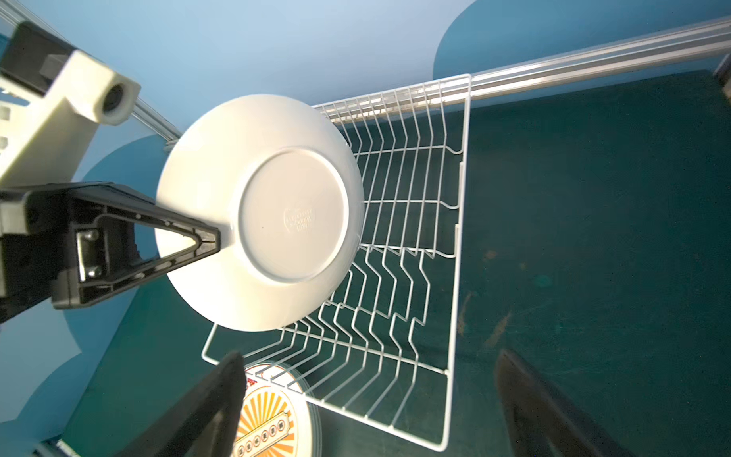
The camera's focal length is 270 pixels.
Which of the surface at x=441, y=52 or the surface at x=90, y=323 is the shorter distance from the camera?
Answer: The surface at x=441, y=52
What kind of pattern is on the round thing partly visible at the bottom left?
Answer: It has orange rays spreading out like a sunburst on a pale background.
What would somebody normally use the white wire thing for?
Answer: Holding dishes upright to dry
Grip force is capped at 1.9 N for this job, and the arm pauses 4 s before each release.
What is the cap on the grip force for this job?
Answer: 1.9 N
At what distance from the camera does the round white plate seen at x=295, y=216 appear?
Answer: Around 23.5 cm
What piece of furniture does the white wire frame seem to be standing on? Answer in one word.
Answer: Table
